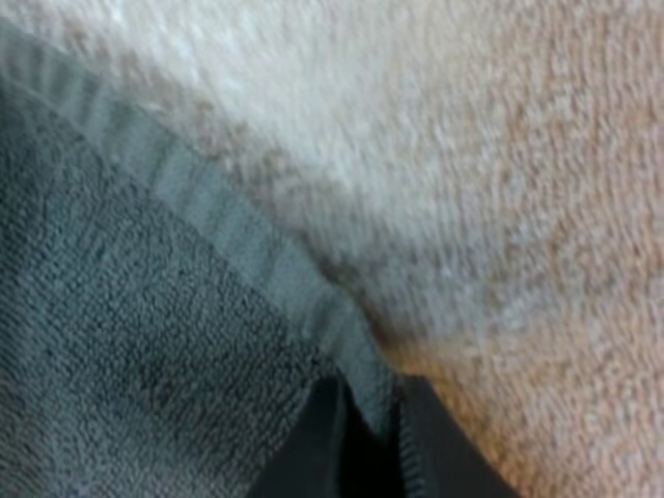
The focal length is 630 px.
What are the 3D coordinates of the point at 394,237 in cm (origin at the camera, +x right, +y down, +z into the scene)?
(1.3, -0.5, 14.4)

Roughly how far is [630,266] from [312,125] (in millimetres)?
77

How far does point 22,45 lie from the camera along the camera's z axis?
0.149 metres

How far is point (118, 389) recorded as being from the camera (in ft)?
0.471

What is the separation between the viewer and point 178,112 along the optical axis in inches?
5.82

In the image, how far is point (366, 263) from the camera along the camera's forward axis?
0.146 meters

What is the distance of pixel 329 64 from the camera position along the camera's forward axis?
14.3 cm

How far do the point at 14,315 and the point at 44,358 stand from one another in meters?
0.012

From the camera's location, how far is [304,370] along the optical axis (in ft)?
0.445

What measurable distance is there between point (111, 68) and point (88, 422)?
0.081 m

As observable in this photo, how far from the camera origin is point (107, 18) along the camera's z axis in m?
0.149

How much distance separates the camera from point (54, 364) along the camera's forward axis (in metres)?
0.146

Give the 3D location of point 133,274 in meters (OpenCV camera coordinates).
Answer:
(-0.047, 0.004, 0.145)

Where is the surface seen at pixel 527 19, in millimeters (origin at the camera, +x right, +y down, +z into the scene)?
(40, -51, 136)

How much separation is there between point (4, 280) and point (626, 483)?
0.149 m

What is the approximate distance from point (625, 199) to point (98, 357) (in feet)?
0.399

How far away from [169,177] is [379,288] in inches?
2.14

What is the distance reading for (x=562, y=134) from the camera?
137 millimetres
